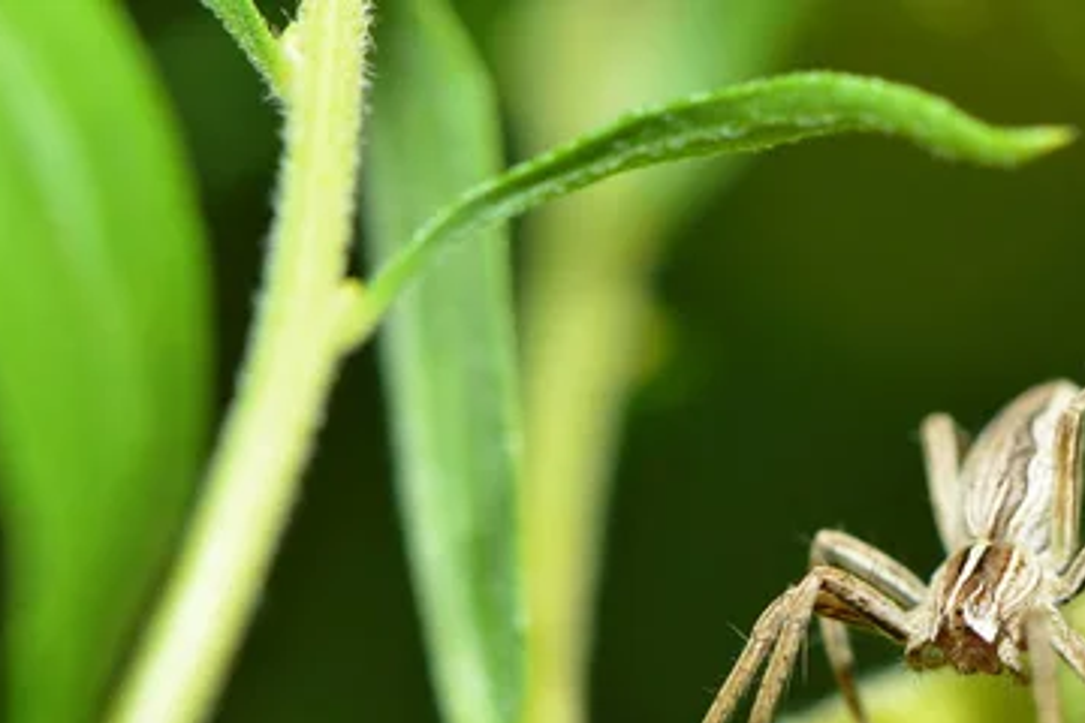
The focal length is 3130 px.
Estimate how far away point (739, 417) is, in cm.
14.5
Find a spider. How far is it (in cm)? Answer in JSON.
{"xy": [978, 604], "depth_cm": 12.3}
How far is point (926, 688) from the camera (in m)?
0.122
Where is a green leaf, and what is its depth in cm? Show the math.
Location: (718, 134)
Opposite edges: (369, 284), (1068, 134)
Size in the image = √((1068 - 369)² + (284 - 134)²) = 715 px
Actual size ≈ 2.2 cm
Depth = focal length · actual size / size in the image = 3130 · 2.2 / 715 = 9.6 cm
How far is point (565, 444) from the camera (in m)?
0.129
